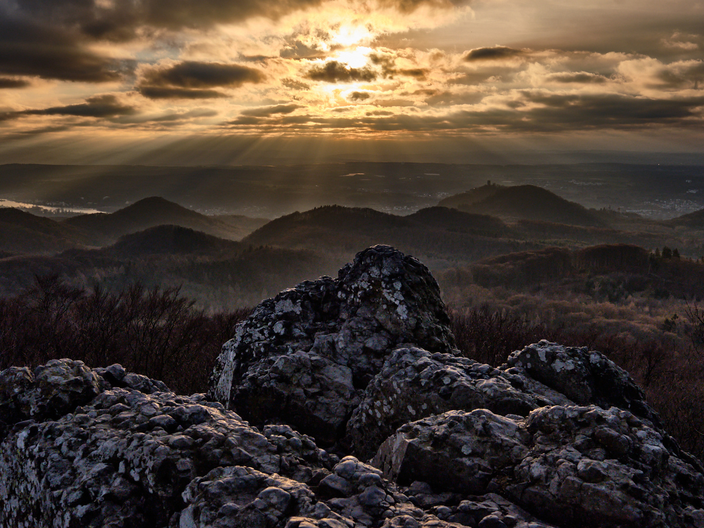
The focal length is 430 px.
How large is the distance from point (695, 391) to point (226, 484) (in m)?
32.3

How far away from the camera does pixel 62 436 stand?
677 centimetres

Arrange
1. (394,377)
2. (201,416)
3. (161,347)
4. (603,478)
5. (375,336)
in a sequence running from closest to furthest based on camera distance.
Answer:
(603,478) → (201,416) → (394,377) → (375,336) → (161,347)

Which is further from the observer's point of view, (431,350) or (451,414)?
(431,350)

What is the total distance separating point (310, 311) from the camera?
44.2 feet

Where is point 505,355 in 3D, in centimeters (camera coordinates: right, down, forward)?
(1046, 626, 2904)

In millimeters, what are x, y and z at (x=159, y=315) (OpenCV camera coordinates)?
(-13957, 3741, 31530)

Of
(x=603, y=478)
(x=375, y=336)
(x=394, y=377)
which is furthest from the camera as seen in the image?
(x=375, y=336)

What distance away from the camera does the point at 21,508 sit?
653cm

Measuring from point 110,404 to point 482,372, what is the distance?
7399mm

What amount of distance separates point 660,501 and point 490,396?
11.0 ft

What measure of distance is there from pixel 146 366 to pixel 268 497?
23.7 meters

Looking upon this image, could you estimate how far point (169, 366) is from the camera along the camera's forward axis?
2766cm

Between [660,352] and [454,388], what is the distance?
4373cm

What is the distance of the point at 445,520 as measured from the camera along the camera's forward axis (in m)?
5.53

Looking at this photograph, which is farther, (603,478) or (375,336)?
(375,336)

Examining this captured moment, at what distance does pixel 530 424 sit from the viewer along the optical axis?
693cm

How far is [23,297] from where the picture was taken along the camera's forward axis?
4604 cm

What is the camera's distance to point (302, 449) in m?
7.02

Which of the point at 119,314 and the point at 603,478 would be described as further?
the point at 119,314

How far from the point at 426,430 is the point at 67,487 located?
5315 millimetres

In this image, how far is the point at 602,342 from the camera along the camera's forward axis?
142 ft

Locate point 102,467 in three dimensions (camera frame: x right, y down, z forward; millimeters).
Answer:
(-3536, 2889, 6185)
